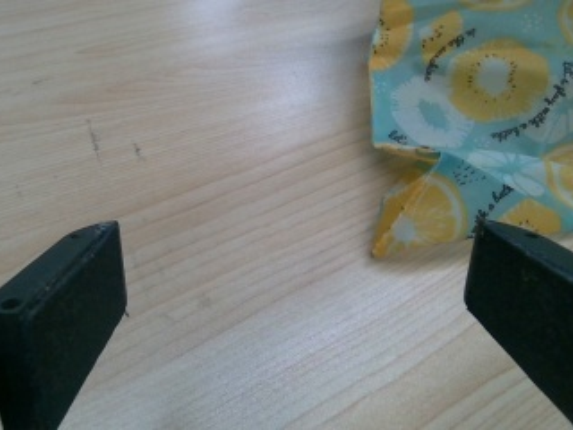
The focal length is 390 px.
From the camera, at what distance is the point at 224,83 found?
0.260 metres

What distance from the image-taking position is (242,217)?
0.632 feet

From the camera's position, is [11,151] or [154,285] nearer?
[154,285]

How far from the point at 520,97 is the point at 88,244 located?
23.4 centimetres

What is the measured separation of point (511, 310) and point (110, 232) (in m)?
0.088

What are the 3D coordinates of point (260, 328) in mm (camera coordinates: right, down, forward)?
(-11, 47, 159)

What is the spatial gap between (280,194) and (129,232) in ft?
0.255

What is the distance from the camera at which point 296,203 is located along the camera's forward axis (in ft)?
0.662

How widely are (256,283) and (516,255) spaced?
10.9 centimetres

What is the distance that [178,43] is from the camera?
287 millimetres

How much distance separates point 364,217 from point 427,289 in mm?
45

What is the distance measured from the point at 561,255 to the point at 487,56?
0.182 meters

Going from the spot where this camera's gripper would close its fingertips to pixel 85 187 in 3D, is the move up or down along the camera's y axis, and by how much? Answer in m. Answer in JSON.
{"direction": "up", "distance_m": 0.022}

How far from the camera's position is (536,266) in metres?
0.078

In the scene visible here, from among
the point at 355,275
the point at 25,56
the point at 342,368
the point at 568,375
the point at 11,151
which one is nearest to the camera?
the point at 568,375

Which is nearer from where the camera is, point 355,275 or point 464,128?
point 355,275

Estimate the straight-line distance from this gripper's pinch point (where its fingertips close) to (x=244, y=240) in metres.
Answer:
0.073

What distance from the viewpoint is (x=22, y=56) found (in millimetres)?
260

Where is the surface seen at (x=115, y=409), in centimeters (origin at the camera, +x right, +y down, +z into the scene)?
(-6.1, 7.0, 13.4)

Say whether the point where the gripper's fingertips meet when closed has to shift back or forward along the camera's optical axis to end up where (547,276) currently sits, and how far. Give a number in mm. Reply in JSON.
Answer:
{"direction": "back", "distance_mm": 38}

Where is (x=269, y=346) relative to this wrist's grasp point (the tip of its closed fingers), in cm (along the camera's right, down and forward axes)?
(-0.7, 4.5, 4.1)

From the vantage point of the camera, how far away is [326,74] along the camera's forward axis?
278mm

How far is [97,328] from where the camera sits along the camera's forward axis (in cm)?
7.8

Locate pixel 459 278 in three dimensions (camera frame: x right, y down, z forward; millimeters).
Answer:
(78, 29, 185)

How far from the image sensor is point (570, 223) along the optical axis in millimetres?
200

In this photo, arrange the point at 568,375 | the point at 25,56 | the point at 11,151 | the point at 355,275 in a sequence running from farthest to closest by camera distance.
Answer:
the point at 25,56 → the point at 11,151 → the point at 355,275 → the point at 568,375

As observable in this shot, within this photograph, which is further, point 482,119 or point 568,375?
point 482,119
